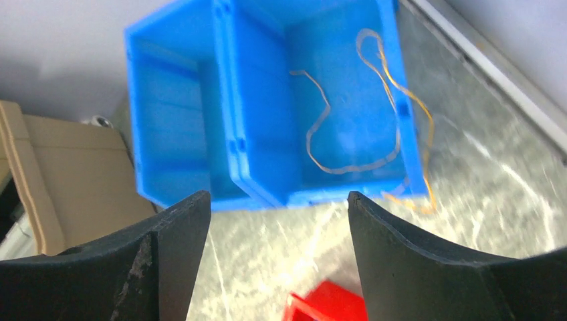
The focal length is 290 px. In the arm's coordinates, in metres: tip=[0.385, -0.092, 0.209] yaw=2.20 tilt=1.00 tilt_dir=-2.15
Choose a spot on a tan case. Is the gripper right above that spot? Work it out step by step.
Tan case: pixel (65, 156)
Spot straight below the gripper: (371, 182)
Gap right in the image ≈ -0.399 m
Gap up in the image ≈ 0.033 m
Image right, in the arm's axes = (cos(yaw), sin(yaw)) = (cos(2.20), sin(2.20)) = (-0.589, 0.808)
Image up, in the arm's axes = (-sin(yaw), cos(yaw)) = (-0.808, -0.589)
Move = gap right * image right + gap up * image up = -0.399 * (-0.589, 0.808) + 0.033 * (-0.808, -0.589) = (0.208, -0.342) m
New position = tip + move = (0.385, -0.092) + (0.208, -0.342) = (0.593, -0.434) m
Length of the move = sqrt(0.208^2 + (-0.342)^2) = 0.400 m
Lined up (within 0.02 m)? 0.400 >= 0.02, so no
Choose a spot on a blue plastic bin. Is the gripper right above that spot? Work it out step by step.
Blue plastic bin: pixel (280, 36)
Spot straight below the gripper: (371, 182)
Gap right in the image ≈ -0.104 m
Gap up in the image ≈ 0.181 m
Image right, in the arm's axes = (cos(yaw), sin(yaw)) = (cos(2.20), sin(2.20)) = (-0.589, 0.808)
Image up, in the arm's axes = (-sin(yaw), cos(yaw)) = (-0.808, -0.589)
Move = gap right * image right + gap up * image up = -0.104 * (-0.589, 0.808) + 0.181 * (-0.808, -0.589) = (-0.085, -0.191) m
New position = tip + move = (0.385, -0.092) + (-0.085, -0.191) = (0.300, -0.283) m
Length of the move = sqrt((-0.085)^2 + (-0.191)^2) = 0.209 m
Lined up (within 0.02 m)? 0.209 >= 0.02, so no
